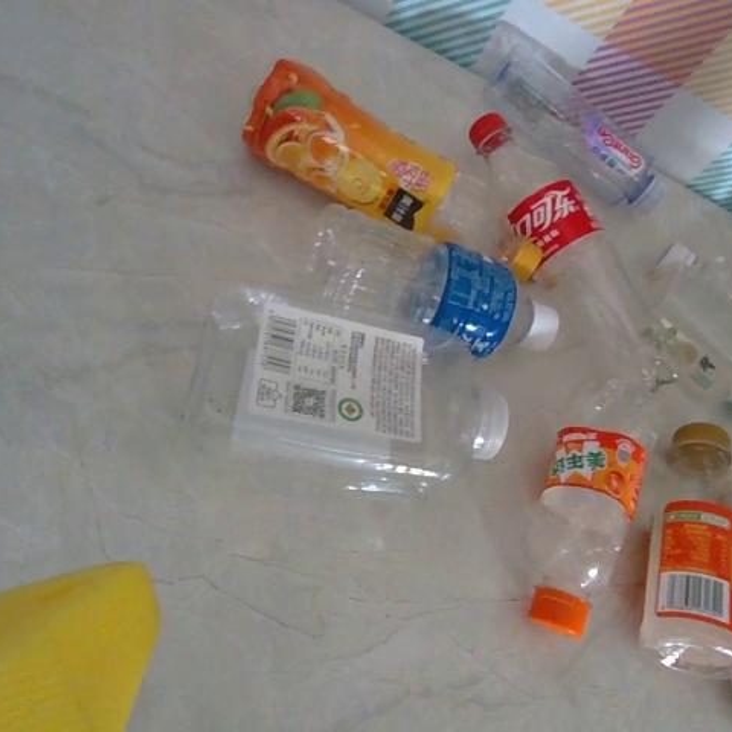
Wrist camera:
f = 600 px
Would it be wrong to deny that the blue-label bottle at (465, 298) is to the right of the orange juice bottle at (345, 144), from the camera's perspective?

yes

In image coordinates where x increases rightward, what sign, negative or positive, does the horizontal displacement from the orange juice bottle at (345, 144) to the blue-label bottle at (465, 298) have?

positive

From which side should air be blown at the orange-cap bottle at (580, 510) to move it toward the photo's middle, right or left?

right

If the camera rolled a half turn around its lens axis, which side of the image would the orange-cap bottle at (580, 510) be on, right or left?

left

